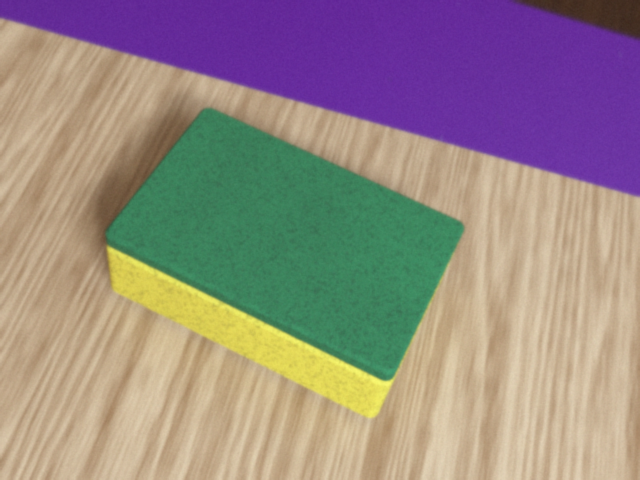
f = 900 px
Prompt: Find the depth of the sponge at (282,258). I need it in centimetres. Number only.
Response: 25.6

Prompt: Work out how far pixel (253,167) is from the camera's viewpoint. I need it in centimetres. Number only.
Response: 27.4

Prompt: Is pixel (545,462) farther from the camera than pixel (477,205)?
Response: no

